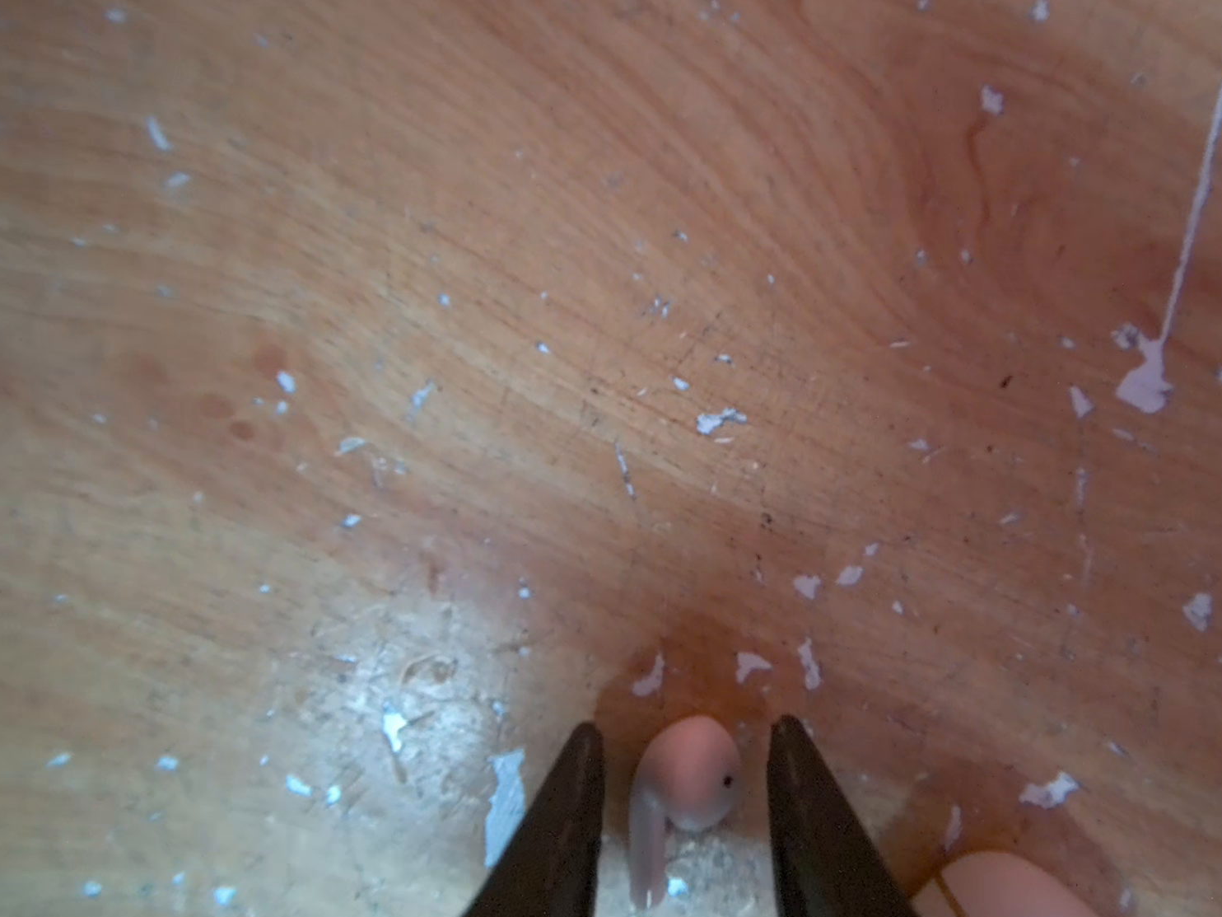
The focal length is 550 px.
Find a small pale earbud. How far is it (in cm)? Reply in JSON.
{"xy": [687, 772], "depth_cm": 9.2}
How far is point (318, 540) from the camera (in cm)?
9.4
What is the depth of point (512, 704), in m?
0.097
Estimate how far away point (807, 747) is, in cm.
8.7
